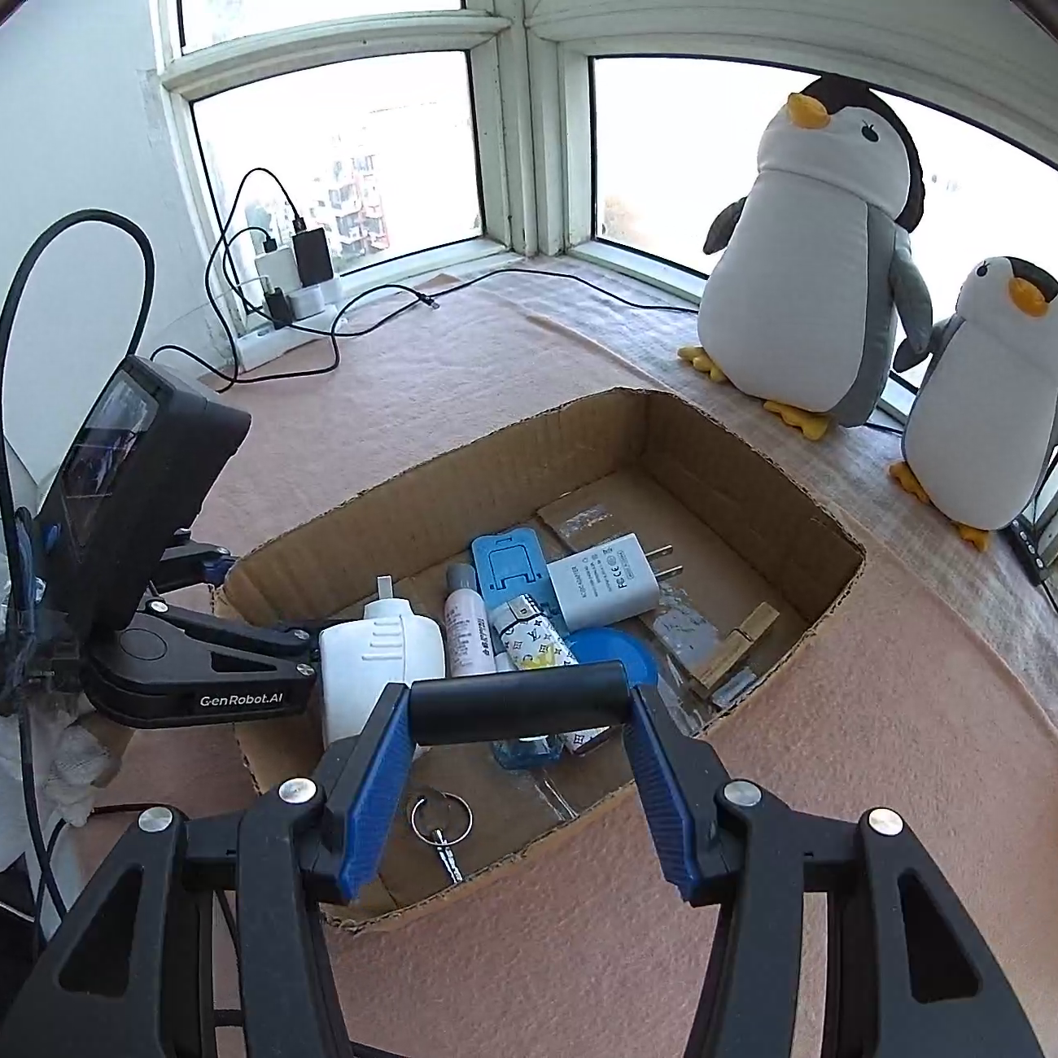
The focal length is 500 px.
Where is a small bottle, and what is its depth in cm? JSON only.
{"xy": [468, 640], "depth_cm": 22.0}
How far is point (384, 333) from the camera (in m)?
0.48
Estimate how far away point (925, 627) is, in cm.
23.2
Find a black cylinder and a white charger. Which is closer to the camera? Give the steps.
Black cylinder: at (526, 703), depth ≈ 11.7 cm
White charger: at (608, 582), depth ≈ 23.0 cm
Depths: 11.7 < 23.0
Answer: black cylinder
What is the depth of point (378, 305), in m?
0.53
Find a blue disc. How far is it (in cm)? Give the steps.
Location: (590, 644)
Endpoints: (572, 633), (658, 672)
Apparent span = √((658 − 572)² + (672 − 633)²) = 94 px
Actual span ≈ 4.3 cm
Depth = focal length × actual span / apparent span = 500 × 4.3 / 94 = 22.9 cm
